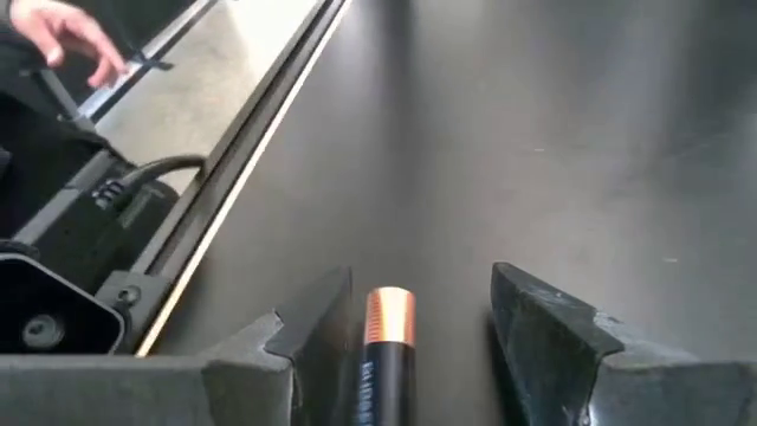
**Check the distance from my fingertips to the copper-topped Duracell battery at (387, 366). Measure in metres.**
0.025 m.

